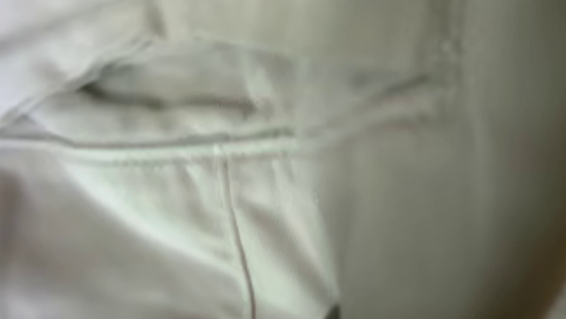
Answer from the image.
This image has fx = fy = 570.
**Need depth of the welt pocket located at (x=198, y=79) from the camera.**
15.5 cm.

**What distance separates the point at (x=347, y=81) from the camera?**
13.4 cm.

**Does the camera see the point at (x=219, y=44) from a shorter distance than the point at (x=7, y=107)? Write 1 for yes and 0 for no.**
1

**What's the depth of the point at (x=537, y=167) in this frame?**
12.1 cm.

